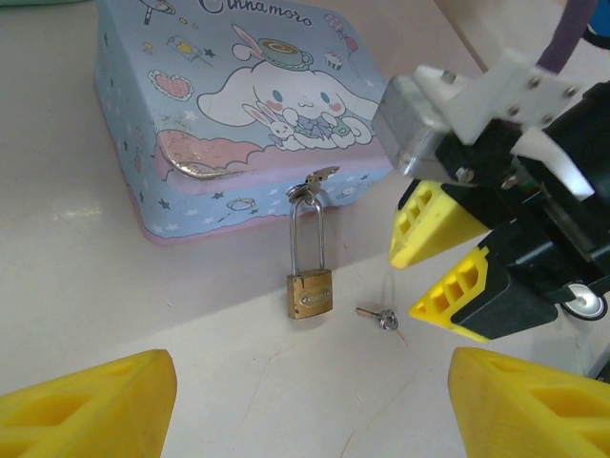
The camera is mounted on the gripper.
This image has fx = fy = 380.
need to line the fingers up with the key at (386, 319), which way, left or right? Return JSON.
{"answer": "right"}

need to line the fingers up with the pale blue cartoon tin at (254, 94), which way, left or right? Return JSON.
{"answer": "left"}

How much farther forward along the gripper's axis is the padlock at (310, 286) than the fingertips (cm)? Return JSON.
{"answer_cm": 11.9}

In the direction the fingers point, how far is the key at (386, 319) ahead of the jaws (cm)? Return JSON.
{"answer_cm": 14.4}

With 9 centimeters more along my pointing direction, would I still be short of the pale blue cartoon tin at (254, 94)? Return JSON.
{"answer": true}

